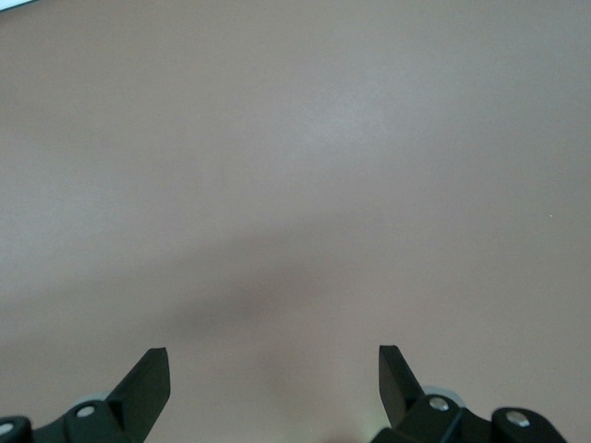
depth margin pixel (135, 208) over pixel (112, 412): 520 mm
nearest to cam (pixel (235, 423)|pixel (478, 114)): Pixel (478, 114)
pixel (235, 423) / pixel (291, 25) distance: 735 mm
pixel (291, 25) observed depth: 575 mm
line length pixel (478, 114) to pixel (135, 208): 611 mm
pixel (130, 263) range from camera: 653 mm
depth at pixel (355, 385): 678 mm
